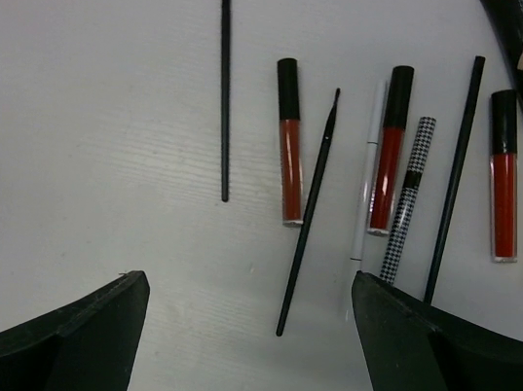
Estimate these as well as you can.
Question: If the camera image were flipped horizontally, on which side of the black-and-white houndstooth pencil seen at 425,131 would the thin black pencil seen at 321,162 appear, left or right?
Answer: right

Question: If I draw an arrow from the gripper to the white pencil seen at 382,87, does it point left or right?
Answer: right

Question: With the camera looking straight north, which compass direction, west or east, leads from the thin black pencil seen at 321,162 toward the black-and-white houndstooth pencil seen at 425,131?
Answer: east

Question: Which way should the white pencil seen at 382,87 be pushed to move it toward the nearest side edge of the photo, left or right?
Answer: right

